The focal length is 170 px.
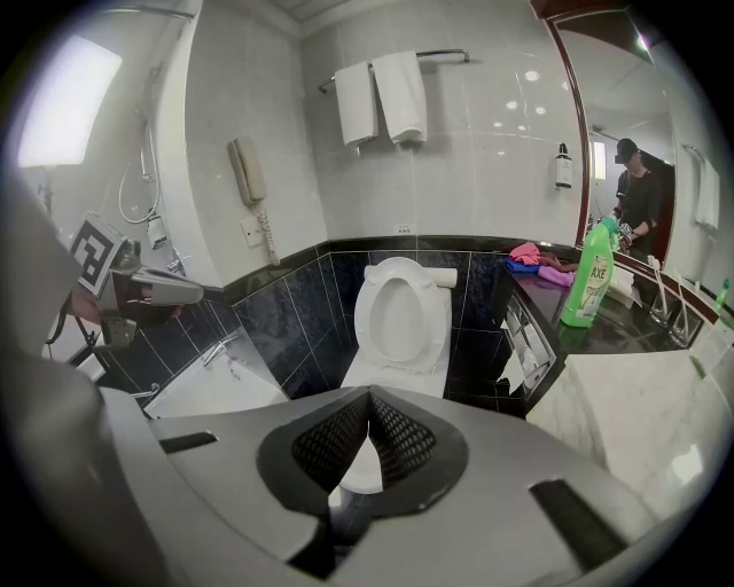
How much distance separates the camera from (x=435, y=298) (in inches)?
21.98

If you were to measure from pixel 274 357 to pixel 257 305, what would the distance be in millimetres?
226

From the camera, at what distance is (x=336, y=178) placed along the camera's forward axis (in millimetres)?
700

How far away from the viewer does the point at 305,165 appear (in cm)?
65.2

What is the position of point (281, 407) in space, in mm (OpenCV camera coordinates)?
(-41, 53, 68)

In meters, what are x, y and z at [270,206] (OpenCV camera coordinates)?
(-0.360, -0.324, 0.540)

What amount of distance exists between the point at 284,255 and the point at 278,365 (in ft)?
1.48

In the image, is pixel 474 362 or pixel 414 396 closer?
pixel 414 396

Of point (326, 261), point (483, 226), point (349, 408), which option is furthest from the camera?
point (326, 261)

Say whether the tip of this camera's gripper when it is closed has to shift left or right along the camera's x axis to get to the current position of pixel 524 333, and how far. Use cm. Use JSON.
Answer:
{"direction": "right", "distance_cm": 43.3}

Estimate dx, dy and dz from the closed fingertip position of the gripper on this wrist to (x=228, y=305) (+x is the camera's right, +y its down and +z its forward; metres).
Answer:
(-0.424, -0.023, 0.340)

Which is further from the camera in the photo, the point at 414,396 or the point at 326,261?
the point at 326,261

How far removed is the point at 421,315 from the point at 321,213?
67.9 cm

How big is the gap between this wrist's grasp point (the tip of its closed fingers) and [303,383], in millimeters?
847

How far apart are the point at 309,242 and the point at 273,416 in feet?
2.62

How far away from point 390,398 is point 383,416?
1.2cm

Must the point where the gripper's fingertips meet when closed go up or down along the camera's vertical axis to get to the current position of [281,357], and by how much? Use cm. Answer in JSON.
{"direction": "down", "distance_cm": 20.3}

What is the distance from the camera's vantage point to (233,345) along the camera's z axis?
2.168 ft

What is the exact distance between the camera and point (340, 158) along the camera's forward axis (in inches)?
25.52

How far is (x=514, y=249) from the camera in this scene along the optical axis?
1.817 ft

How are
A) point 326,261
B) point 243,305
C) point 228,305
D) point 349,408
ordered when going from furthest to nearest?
point 326,261 > point 243,305 > point 228,305 > point 349,408

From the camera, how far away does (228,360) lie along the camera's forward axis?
2.742ft

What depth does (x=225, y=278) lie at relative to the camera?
0.43 meters

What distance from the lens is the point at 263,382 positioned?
728 millimetres

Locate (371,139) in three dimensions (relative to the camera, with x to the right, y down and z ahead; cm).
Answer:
(0.8, -64.2, 56.6)

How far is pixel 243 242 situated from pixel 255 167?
232 millimetres

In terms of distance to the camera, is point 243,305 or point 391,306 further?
point 391,306
